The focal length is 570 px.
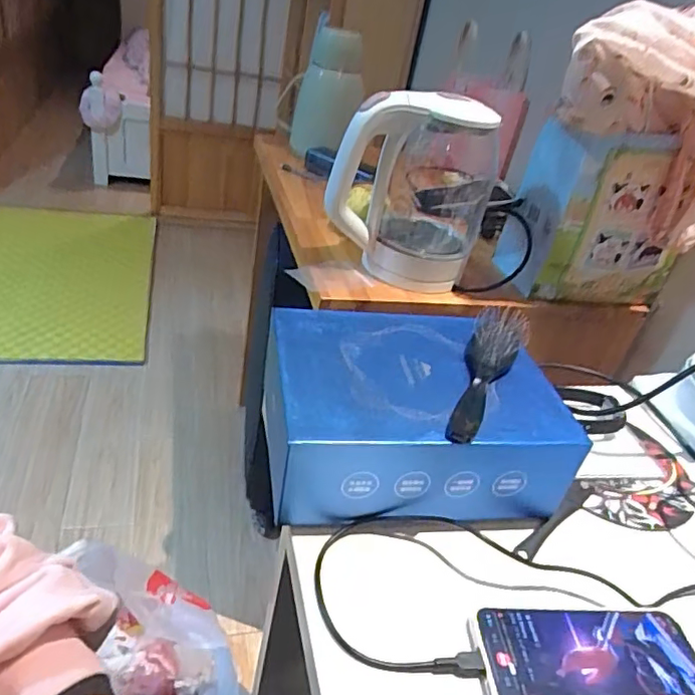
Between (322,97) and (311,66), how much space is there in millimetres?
70

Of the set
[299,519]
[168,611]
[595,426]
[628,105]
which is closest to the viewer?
[299,519]

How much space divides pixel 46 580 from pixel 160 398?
151.4cm

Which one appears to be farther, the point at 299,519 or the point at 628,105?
the point at 628,105

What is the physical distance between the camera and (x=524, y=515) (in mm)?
463

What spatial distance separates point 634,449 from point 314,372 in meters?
0.35

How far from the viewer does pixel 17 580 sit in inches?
12.32

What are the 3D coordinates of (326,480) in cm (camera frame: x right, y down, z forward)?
(-1.5, 9.7, 41.6)

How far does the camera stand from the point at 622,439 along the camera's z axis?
57.6cm

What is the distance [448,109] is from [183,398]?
132.7 cm

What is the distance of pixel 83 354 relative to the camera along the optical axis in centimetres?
182.4

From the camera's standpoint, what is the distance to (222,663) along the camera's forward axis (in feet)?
2.75

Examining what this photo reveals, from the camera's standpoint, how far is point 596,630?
0.39 metres

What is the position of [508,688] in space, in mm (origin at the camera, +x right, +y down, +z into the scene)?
(97, 205, 345)

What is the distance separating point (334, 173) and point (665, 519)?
0.51 meters

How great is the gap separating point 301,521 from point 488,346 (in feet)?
0.70

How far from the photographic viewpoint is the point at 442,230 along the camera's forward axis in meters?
0.82

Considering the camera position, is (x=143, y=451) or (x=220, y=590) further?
(x=143, y=451)

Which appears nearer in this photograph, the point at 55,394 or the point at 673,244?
the point at 673,244

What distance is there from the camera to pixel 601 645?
37.9 cm

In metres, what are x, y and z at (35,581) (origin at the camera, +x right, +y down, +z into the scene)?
(-0.172, 0.129, 0.315)

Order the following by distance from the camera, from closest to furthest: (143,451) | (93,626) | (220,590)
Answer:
1. (93,626)
2. (220,590)
3. (143,451)

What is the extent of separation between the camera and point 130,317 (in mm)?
1962
